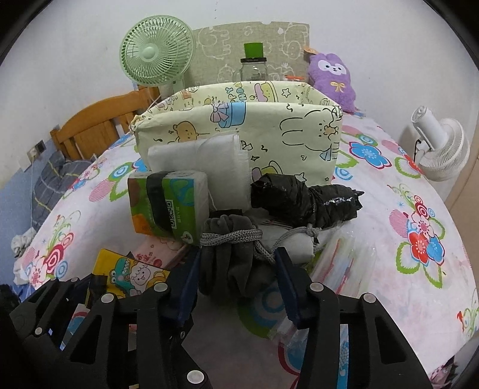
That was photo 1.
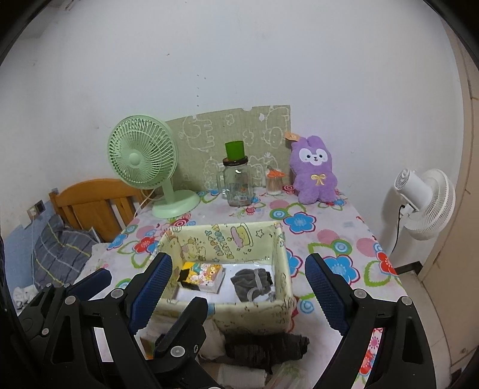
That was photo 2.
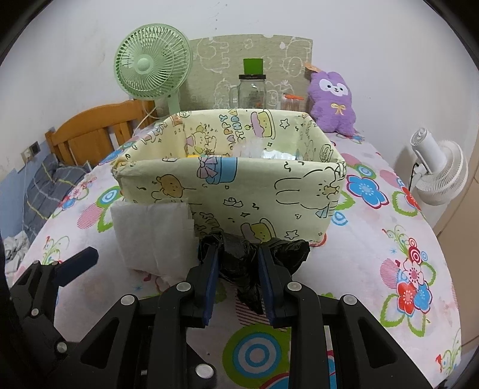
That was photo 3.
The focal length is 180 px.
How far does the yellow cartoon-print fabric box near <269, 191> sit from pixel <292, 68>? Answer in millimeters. 542
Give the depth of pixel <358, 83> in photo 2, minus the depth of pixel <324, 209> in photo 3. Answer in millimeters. 291
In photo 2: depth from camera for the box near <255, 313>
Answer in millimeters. 169
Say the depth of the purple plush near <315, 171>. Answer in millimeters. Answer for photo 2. 489
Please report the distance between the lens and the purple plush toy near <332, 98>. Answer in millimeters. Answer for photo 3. 387
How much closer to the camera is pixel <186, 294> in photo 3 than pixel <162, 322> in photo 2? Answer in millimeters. 105
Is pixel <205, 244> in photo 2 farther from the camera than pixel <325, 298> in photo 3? yes
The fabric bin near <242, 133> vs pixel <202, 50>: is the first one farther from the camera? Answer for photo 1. no
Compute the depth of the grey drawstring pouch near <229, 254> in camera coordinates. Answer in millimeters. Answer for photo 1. 106
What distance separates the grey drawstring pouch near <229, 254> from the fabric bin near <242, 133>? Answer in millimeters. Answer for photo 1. 95
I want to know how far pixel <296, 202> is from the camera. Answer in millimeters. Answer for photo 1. 132
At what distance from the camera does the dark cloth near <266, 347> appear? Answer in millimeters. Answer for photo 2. 172
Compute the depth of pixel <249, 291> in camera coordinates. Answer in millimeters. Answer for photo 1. 103
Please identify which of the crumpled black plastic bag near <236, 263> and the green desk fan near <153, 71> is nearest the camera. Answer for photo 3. crumpled black plastic bag
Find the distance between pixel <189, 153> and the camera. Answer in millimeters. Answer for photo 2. 633
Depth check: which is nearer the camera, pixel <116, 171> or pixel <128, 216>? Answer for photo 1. pixel <128, 216>
